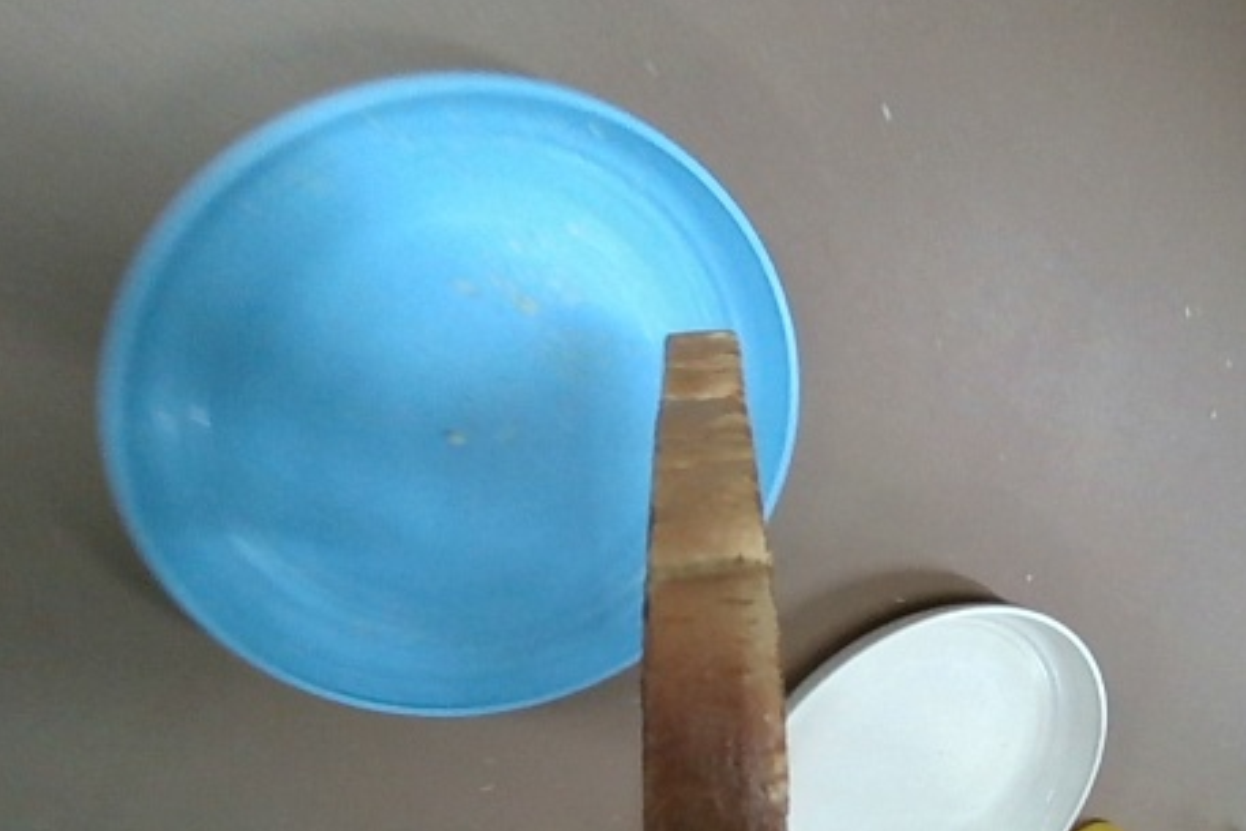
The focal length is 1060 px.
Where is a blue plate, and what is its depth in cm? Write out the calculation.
Pixel: (383, 352)
Opposite edges: (221, 639), (661, 137)
Size in the image = √((661 − 221)² + (639 − 137)²) = 668 px
True size ≈ 19.6 cm
Distance = focal length × true size ÷ size in the image = 1060 × 19.6 ÷ 668 = 31.1 cm
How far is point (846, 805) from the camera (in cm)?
49.8
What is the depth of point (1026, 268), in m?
0.42
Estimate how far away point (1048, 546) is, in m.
0.49
